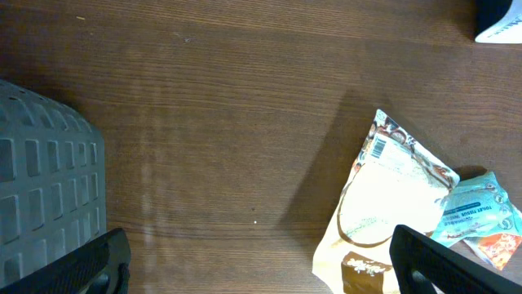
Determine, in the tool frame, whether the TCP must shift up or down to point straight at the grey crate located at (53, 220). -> down
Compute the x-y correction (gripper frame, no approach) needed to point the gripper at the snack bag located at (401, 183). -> right: 6.6 inches / down: 4.1 inches
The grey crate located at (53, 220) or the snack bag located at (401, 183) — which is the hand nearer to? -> the grey crate
